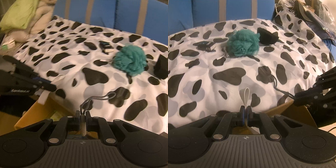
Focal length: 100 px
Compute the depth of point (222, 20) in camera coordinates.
49.8 centimetres
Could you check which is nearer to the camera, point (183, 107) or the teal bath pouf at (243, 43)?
Point (183, 107)
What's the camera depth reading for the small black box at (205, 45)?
35.8 centimetres
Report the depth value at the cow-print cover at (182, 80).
24.6 centimetres
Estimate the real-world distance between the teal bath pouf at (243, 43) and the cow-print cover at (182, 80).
24.5 centimetres
